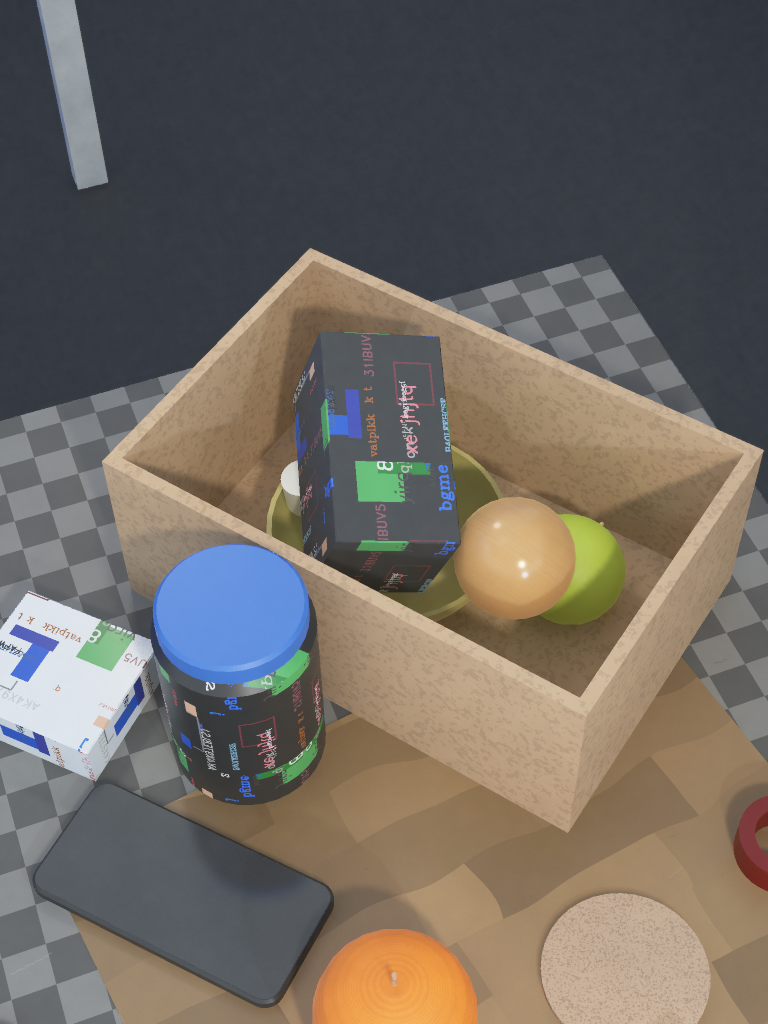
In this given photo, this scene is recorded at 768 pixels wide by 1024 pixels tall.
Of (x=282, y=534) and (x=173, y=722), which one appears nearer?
(x=173, y=722)

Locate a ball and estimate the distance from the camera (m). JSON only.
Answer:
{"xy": [515, 558], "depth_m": 0.874}

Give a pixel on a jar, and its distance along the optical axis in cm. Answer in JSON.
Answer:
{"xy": [240, 673], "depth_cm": 80.6}

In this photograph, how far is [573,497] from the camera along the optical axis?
3.339 feet

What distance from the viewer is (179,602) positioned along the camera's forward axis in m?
0.827

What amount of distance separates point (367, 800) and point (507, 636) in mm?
133

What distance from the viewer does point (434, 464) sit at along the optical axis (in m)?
0.903

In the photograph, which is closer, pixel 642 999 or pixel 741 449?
pixel 642 999

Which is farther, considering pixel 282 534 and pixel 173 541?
pixel 282 534

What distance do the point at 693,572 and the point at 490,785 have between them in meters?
0.161

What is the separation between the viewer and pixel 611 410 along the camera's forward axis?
941 mm

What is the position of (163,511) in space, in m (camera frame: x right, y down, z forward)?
(-0.120, 0.000, 0.905)

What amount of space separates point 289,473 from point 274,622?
177mm

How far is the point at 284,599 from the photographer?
82.8 centimetres

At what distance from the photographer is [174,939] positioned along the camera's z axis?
2.798 ft

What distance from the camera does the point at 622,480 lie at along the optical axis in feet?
3.213

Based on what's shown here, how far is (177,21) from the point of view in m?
2.408

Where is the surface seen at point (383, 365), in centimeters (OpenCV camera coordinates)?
(0.0, -8.1, 91.9)

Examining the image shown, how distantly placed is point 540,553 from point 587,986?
0.727 feet
